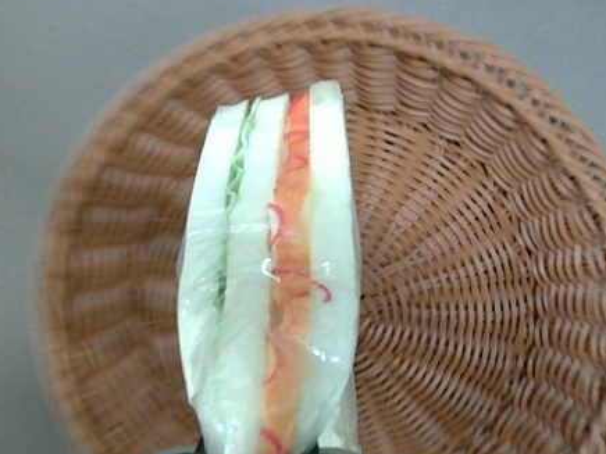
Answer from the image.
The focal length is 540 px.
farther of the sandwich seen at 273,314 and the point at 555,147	The point at 555,147.
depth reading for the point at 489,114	0.249 m.
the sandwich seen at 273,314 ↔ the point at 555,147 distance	0.160 m.
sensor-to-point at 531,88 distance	0.232 m.
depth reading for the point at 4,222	0.326 m.
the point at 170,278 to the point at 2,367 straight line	0.133 m.
